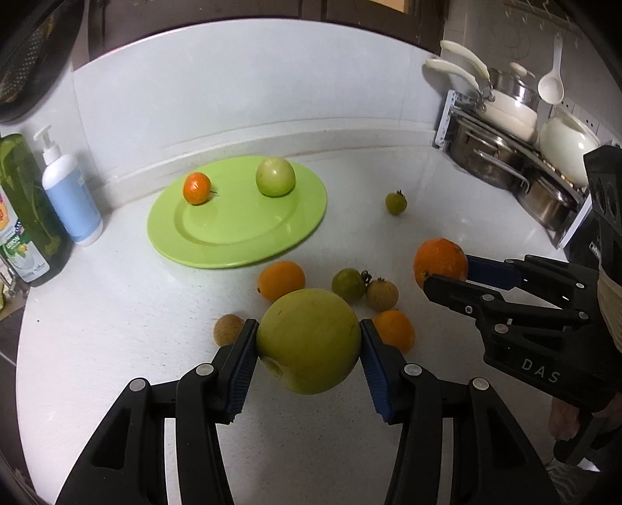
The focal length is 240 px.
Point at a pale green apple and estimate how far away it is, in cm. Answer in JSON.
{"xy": [275, 177], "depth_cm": 26.4}
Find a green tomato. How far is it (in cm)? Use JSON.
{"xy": [349, 285], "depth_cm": 18.6}
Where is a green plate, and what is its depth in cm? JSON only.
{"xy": [241, 237], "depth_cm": 23.8}
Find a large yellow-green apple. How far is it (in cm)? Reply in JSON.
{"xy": [309, 342], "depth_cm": 8.9}
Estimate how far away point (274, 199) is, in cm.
28.4
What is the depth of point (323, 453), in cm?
12.1
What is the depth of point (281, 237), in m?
0.23
